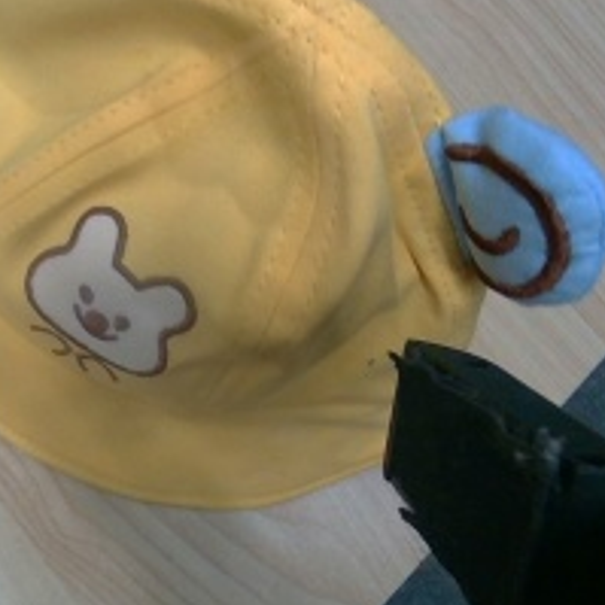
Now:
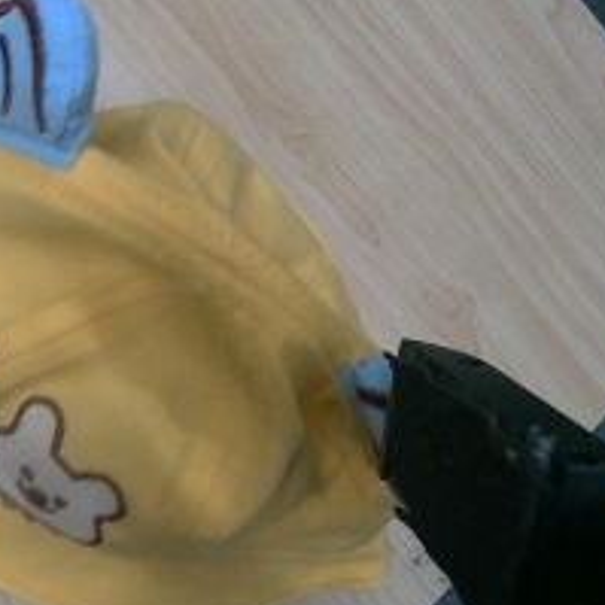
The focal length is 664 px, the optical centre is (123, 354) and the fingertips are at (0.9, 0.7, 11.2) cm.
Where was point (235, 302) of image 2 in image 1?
[318, 49]
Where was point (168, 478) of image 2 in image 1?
[241, 274]
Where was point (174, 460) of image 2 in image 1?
[247, 255]
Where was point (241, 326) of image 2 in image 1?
[324, 79]
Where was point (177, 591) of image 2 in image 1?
[233, 457]
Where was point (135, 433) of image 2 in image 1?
[203, 232]
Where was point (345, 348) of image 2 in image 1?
[431, 102]
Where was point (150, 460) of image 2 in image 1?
[221, 258]
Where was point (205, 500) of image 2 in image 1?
[282, 291]
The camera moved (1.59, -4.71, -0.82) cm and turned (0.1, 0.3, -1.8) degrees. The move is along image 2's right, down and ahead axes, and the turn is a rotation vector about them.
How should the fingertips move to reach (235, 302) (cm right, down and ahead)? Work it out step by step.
Same point in image 1: (318, 49)
Lens distortion: small
Corrected for the turn = (318, 49) rotated by (-0.1, -0.3, 1.8) degrees = (324, 57)
Parallax in y = 57 − 302 = -245 px
Pixels from centre = 57 − 354 = -297 px
Depth = (focal length × move down − pixels from centre × move ahead) ÷ parallax = (664 × (-4.71) − (-297) × (-0.82)) ÷ (-245) = (-3127.44 − 243.54) ÷ (-245) = -3370.98 ÷ (-245) = 13.8 cm
Right of the camera = (x − centre x) × depth ÷ focal length = (235 − 123) × 13.8 ÷ 664 = 2.3 cm
Down from the camera = (y − centre y) × depth ÷ focal length = (302 − 354) × 13.8 ÷ 664 = -1.1 cm
From the fingertips = (right, down, depth) − fingertips = (2.3, -1.1, 13.8) − (0.9, 0.7, 11.2) = (1.4, -1.8, 2.6) cm
Would the fingertips close on that exact spot? no
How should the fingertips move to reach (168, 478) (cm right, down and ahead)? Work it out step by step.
Same point in image 1: (241, 274)
Lens distortion: small
Corrected for the turn = (241, 274) rotated by (-0.1, -0.3, 1.8) degrees = (240, 279)
Parallax in y = 279 − 478 = -199 px
Pixels from centre = 279 − 354 = -75 px
Depth = (focal length × move down − pixels from centre × move ahead) ÷ parallax = (664 × (-4.71) − (-75) × (-0.82)) ÷ (-199) = (-3127.44 − 61.5) ÷ (-199) = -3188.94 ÷ (-199) = 16.0 cm
Right of the camera = (x − centre x) × depth ÷ focal length = (168 − 123) × 16.0 ÷ 664 = 1.1 cm
Down from the camera = (y − centre y) × depth ÷ focal length = (478 − 354) × 16.0 ÷ 664 = 3.0 cm
From the fingertips = (right, down, depth) − fingertips = (1.1, 3.0, 16.0) − (0.9, 0.7, 11.2) = (0.2, 2.3, 4.8) cm
Would the fingertips close on that exact spot? no
